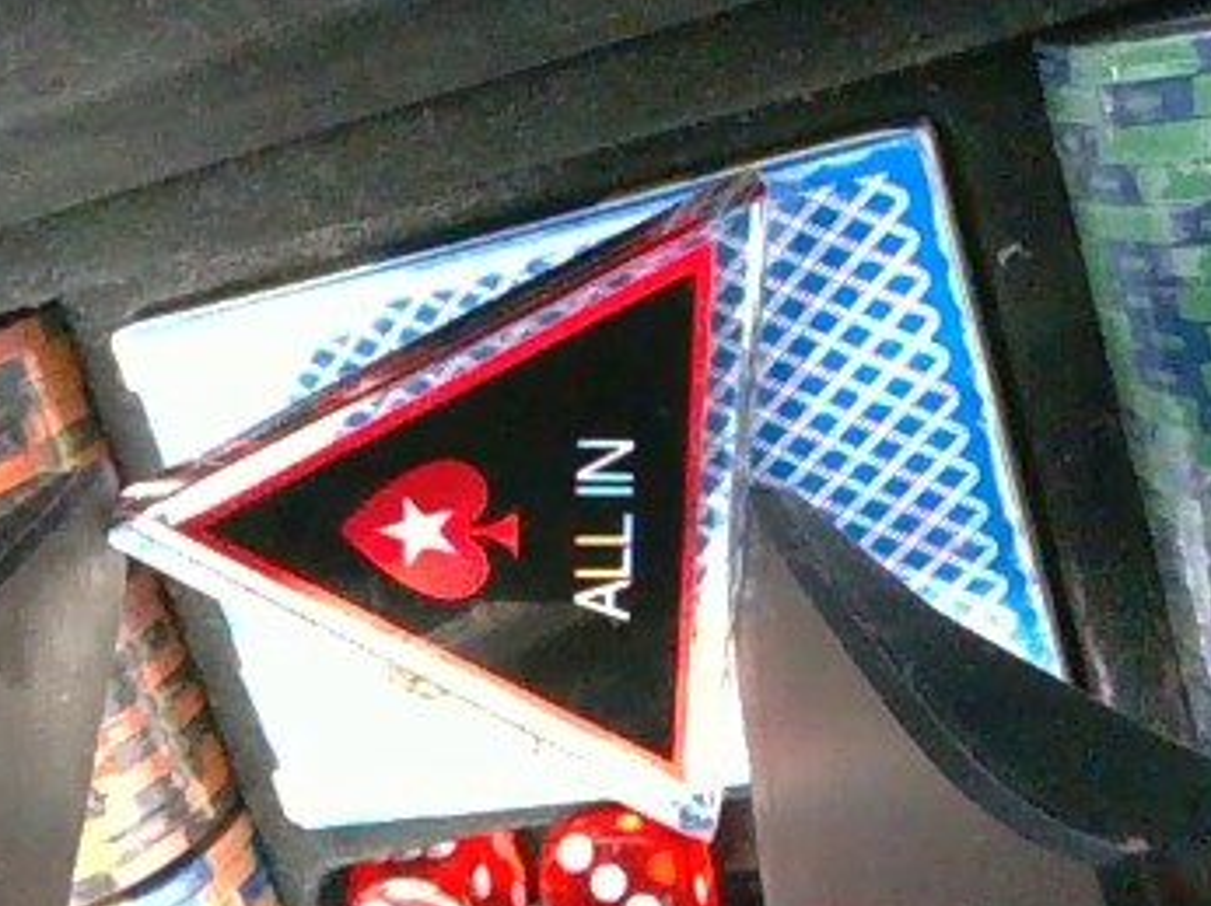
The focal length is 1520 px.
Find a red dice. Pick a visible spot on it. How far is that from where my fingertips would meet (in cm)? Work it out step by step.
Where the fingertips would meet: pixel (427, 512), depth ≈ 14.9 cm
Red dice: pixel (628, 872), depth ≈ 17.7 cm
Ahead = object depth − fingertip depth = 17.7 − 14.9 = 2.8 cm
Right of the fingertips ≈ 2.2 cm
Down from the fingertips ≈ 4.6 cm
Total distance = √(ahead² + right² + down²) = √(2.8² + 2.2² + 4.6²) = 5.8 cm
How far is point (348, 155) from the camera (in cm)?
14.2
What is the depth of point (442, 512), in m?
0.145
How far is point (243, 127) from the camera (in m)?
0.133
